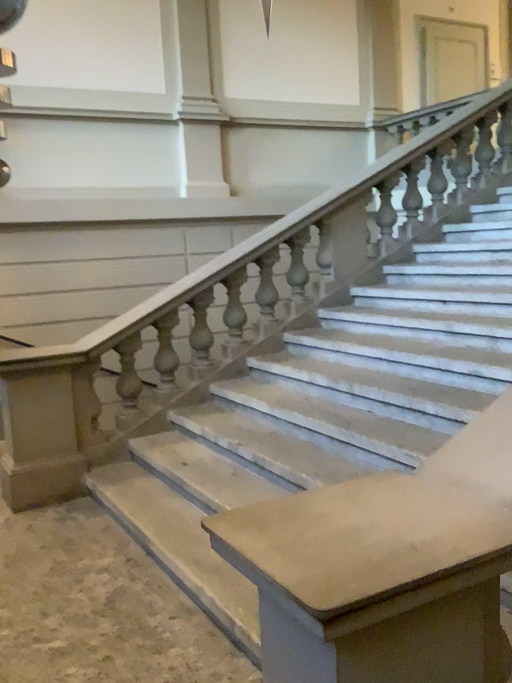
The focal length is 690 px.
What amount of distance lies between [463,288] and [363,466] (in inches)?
71.2

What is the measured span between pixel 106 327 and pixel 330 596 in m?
3.68

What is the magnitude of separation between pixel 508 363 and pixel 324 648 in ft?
8.43

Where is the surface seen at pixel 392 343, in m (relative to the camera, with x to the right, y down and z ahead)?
(0.87, 0.01, 4.41)

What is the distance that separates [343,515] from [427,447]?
75.3 inches

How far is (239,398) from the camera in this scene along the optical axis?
470 centimetres

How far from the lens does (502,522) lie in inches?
58.7

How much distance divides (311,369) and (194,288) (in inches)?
40.5

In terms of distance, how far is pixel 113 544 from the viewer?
376cm

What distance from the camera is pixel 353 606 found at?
1.25 metres

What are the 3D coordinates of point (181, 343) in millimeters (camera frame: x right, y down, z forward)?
(-537, 16, 4965)

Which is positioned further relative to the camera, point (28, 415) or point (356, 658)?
point (28, 415)

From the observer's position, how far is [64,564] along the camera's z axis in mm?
3567

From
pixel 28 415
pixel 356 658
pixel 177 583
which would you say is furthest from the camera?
pixel 28 415

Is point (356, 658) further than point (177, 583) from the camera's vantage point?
No

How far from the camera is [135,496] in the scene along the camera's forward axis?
4.08 metres

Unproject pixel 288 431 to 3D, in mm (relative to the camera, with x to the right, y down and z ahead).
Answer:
(189, 527, 4073)

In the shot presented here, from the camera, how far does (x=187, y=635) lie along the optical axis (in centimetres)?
286

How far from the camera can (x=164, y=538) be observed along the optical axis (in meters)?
3.51

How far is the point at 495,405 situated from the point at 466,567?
0.65m

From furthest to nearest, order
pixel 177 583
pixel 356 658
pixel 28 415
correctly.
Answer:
pixel 28 415 → pixel 177 583 → pixel 356 658

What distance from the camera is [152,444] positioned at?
474 cm
